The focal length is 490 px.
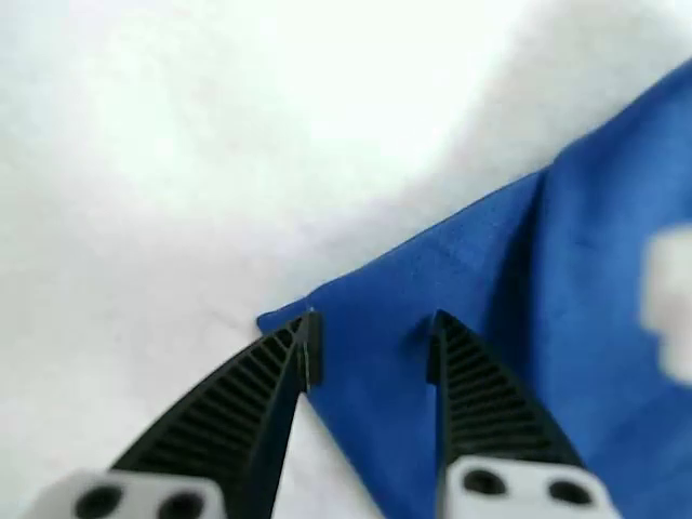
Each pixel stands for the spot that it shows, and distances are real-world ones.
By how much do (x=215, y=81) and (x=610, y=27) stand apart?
95mm

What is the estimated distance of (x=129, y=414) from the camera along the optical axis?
0.515 feet

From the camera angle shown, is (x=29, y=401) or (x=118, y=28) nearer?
(x=118, y=28)

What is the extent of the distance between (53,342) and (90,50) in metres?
0.09

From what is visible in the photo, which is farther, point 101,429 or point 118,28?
point 101,429

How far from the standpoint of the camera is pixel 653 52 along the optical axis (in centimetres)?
11.8

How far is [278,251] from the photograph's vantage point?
138mm

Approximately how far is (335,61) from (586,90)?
62 mm

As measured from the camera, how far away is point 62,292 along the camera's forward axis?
0.14 m

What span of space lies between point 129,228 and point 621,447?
0.509 feet

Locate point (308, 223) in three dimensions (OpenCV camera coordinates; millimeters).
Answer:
(-7, -8, 135)

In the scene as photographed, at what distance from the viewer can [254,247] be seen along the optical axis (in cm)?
13.8

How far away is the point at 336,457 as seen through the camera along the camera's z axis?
163mm

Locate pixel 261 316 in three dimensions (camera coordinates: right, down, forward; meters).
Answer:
(-0.022, 0.019, 0.147)

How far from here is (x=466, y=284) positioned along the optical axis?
0.14 m

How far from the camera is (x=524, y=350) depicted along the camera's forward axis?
0.465 ft

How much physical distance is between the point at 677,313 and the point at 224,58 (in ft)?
0.45

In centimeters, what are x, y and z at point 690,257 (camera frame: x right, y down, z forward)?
(9.2, 0.1, 12.8)

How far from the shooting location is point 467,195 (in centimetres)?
13.1

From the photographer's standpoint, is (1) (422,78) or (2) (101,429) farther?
(2) (101,429)

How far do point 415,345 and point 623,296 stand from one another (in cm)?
5.7
